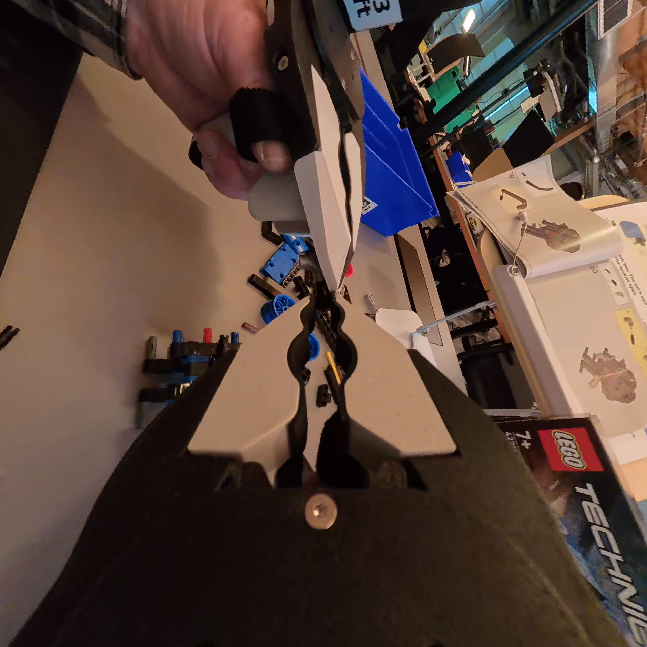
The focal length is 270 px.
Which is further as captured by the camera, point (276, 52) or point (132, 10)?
point (132, 10)

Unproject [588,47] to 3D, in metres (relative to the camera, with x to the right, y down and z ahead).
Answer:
(4.159, -4.334, 4.265)

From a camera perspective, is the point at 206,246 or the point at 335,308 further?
the point at 206,246

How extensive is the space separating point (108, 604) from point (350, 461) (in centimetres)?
22.4

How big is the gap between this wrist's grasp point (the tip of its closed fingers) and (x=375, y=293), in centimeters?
30.0

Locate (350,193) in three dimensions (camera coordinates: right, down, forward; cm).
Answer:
(1.6, -7.5, 15.6)

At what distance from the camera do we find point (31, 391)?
0.449 ft

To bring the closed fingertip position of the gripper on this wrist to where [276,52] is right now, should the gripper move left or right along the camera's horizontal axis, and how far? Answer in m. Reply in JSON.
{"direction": "left", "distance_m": 0.021}

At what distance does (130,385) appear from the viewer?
0.167 m

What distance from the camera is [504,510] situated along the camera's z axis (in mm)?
53

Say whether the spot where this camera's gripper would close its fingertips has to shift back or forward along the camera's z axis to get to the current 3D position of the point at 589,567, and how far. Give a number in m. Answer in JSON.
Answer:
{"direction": "forward", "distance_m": 0.035}

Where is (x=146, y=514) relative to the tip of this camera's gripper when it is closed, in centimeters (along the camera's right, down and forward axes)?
(-3.5, 5.2, -10.0)

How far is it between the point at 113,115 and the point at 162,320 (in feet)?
0.573

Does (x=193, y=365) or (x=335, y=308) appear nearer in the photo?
(x=335, y=308)

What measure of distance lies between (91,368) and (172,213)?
0.451ft

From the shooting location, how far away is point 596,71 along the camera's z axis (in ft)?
14.561

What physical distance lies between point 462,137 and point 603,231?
2620 millimetres

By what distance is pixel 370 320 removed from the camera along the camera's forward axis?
111mm

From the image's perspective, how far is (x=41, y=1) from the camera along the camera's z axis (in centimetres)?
15.4

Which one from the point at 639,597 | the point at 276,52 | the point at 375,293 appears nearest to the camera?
the point at 276,52

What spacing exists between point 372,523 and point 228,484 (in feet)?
0.103

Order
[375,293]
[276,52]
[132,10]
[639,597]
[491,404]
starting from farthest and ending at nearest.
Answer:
[491,404] > [375,293] > [639,597] > [132,10] > [276,52]

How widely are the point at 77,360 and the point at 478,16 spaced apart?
7.981 metres

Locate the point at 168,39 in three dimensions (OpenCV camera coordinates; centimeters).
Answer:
(-8.2, -15.1, 14.4)

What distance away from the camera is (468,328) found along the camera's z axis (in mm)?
1940

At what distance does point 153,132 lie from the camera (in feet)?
0.782

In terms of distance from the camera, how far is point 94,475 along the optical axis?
0.143 metres
